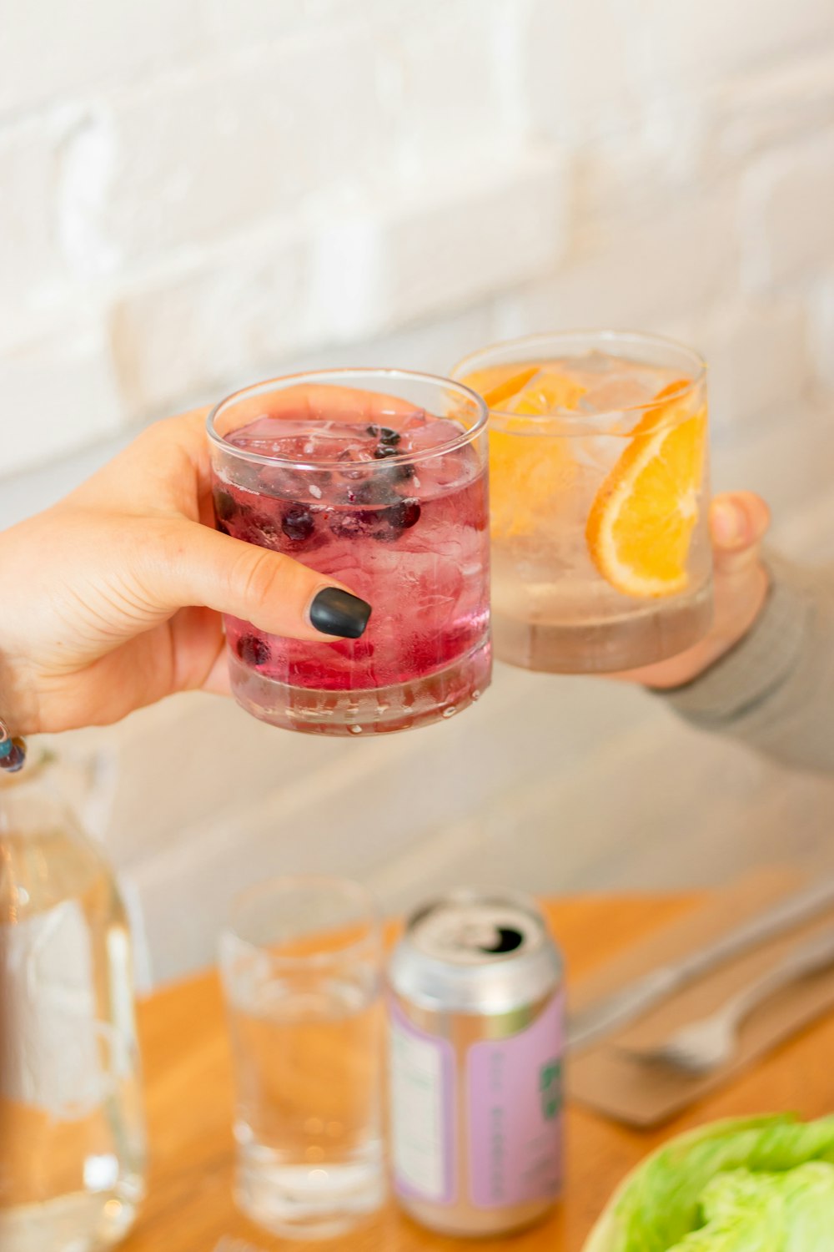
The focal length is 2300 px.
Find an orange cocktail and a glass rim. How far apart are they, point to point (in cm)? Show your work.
Orange cocktail: pixel (595, 500), depth ≈ 71.9 cm
Glass rim: pixel (348, 378), depth ≈ 74.6 cm
Offset in the image plane ≈ 8.8 cm
Depth offset = 74.6 − 71.9 = 2.7 cm
Total distance = √(offset in the image plane² + depth offset²) = √(8.8² + 2.7²) = 9.2 cm
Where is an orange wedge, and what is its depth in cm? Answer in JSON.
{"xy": [650, 502], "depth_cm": 72.2}
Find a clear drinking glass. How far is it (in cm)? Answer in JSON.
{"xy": [365, 535], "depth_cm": 66.2}
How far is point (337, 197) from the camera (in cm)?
108.8
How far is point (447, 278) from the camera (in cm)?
112.8
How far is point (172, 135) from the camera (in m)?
1.004
